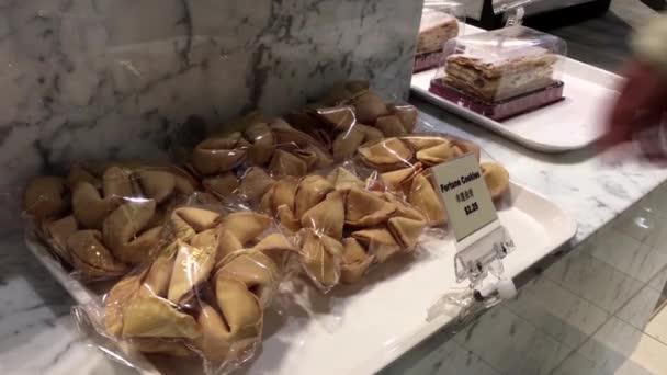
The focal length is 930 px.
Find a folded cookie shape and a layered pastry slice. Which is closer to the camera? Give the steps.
Folded cookie shape: pixel (190, 270), depth ~ 70.4 cm
Layered pastry slice: pixel (500, 74), depth ~ 106.5 cm
Depths: 70.4 < 106.5
Answer: folded cookie shape
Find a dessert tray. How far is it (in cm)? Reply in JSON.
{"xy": [552, 117], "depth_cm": 110.0}
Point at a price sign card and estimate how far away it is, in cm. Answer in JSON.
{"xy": [464, 195], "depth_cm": 77.6}
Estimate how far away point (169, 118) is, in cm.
86.5
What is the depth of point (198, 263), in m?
0.709
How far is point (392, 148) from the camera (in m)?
0.895
